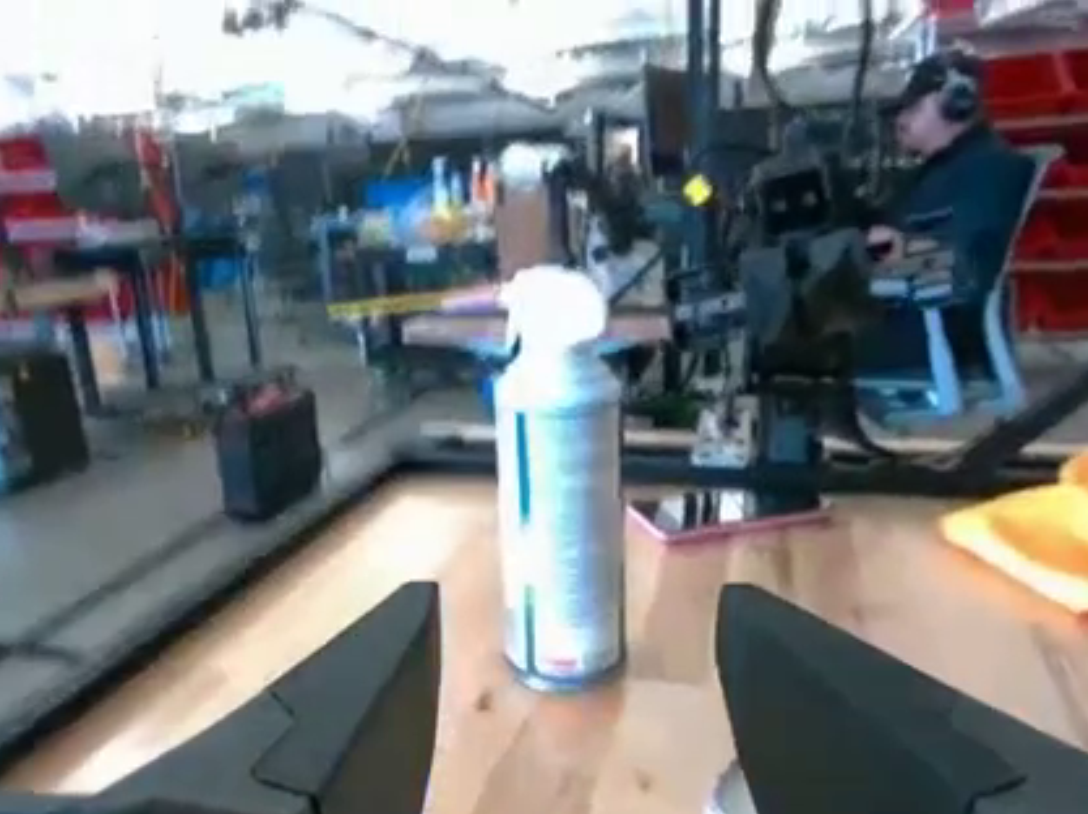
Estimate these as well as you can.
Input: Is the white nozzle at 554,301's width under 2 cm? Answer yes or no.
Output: no
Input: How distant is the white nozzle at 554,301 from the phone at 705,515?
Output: 33.1 cm
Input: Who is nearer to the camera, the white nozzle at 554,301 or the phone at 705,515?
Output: the white nozzle
